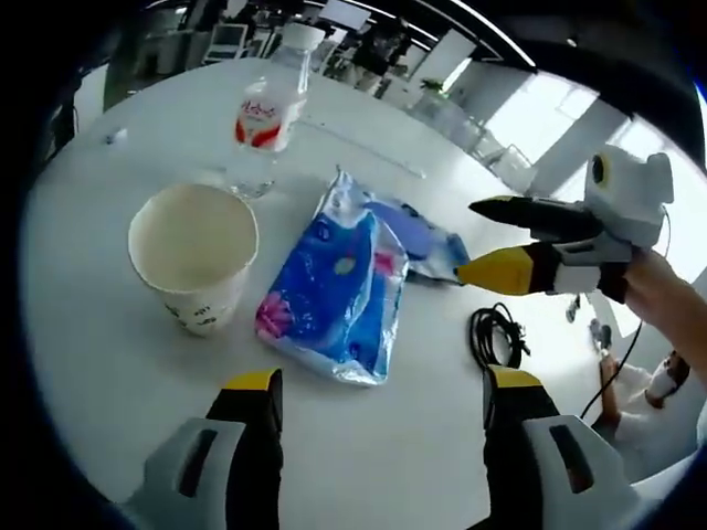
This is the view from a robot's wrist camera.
**Question:** width check, the blue tissue pack at pixel (331, 282) vs 7.1 centimeters: is it wider
(yes/no)
**Answer:** yes

**Question:** From where this photo was taken, how far away is the paper cup at pixel (193, 254)? I need it in centimetres.
**Answer:** ~11.9 centimeters

**Question:** Guess how far the blue tissue pack at pixel (331, 282) is from the lens. I need it in centimetres.
**Answer:** ~17.9 centimeters

